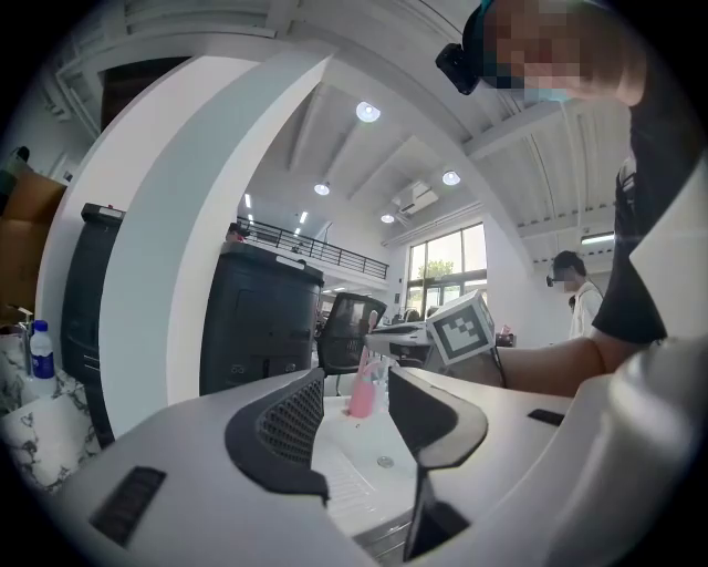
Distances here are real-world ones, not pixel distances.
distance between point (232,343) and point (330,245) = 6327 millimeters
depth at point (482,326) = 161 millimeters
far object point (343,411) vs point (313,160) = point (313,160)
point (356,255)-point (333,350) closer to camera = point (333,350)
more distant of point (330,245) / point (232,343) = point (330,245)
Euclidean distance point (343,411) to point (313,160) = 6959 millimeters
